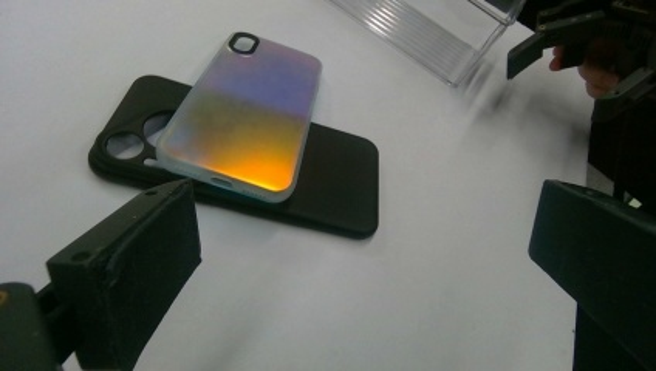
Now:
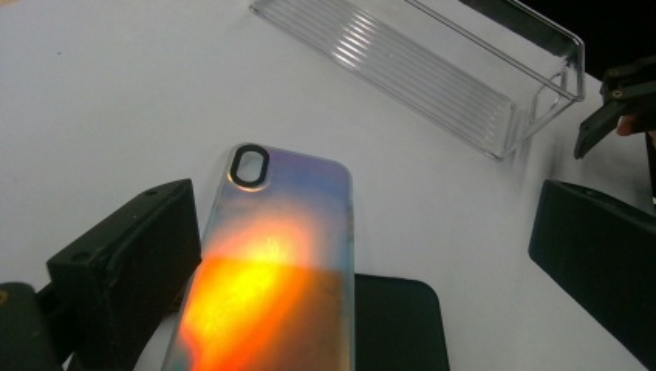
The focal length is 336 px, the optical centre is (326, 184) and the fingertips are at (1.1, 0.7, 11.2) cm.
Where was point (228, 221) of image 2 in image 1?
[223, 71]
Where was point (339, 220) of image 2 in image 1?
[306, 91]
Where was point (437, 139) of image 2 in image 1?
[400, 62]
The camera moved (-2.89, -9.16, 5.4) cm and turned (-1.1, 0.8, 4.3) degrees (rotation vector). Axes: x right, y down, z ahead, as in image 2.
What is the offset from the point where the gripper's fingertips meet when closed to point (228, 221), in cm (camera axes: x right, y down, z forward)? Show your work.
In image 1: (223, 71)
Lens distortion: small
Corrected for the turn = (223, 71) rotated by (1.1, -0.8, -4.3) degrees = (209, 72)
Disparity in y = 72 - 221 = -149 px
Pixels from centre = 72 - 184 = -112 px
Depth = (focal length * move down - pixels from centre * move ahead) / disparity = (336 * (-9.16) - (-112) * 5.4) / (-149) = (-3077.76 - (-604.8)) / (-149) = -2472.96 / (-149) = 16.6 cm
Right of the camera = (x - centre x) * depth / focal length = (228 - 326) * 16.6 / 336 = -4.8 cm
Down from the camera = (y - centre y) * depth / focal length = (221 - 184) * 16.6 / 336 = 1.8 cm
From the fingertips = (right, down, depth) - fingertips = (-4.8, 1.8, 16.6) - (1.1, 0.7, 11.2) = (-5.9, 1.1, 5.4) cm
Between the fingers? no
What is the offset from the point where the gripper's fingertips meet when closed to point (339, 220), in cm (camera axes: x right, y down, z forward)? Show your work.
In image 1: (306, 91)
Lens distortion: small
Corrected for the turn = (306, 91) rotated by (1.1, -0.8, -4.3) degrees = (294, 86)
Disparity in y = 86 - 220 = -134 px
Pixels from centre = 86 - 184 = -98 px
Depth = (focal length * move down - pixels from centre * move ahead) / disparity = (336 * (-9.16) - (-98) * 5.4) / (-134) = (-3077.76 - (-529.2)) / (-134) = -2548.56 / (-134) = 19.0 cm
Right of the camera = (x - centre x) * depth / focal length = (339 - 326) * 19.0 / 336 = 0.7 cm
Down from the camera = (y - centre y) * depth / focal length = (220 - 184) * 19.0 / 336 = 2.0 cm
From the fingertips = (right, down, depth) - fingertips = (0.7, 2.0, 19.0) - (1.1, 0.7, 11.2) = (-0.4, 1.3, 7.8) cm
Between the fingers? no
